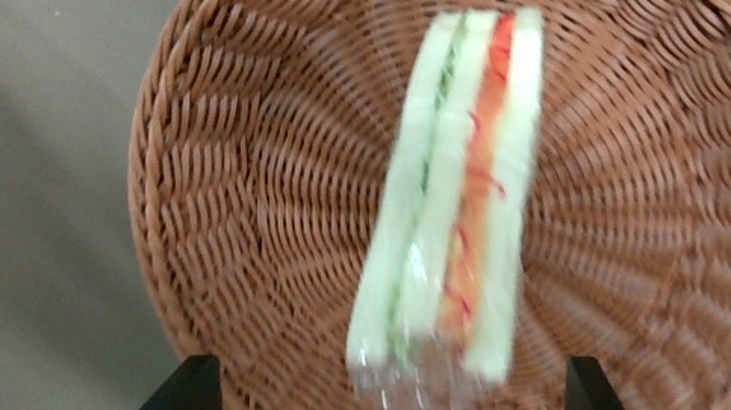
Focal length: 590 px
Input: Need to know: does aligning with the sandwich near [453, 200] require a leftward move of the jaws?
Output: No.
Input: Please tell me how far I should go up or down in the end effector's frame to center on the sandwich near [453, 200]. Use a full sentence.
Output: Looking through the wrist camera, the vertical separation between the gripper's forward line and the sandwich near [453, 200] is 1.5 inches up.
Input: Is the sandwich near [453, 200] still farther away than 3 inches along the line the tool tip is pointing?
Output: No.
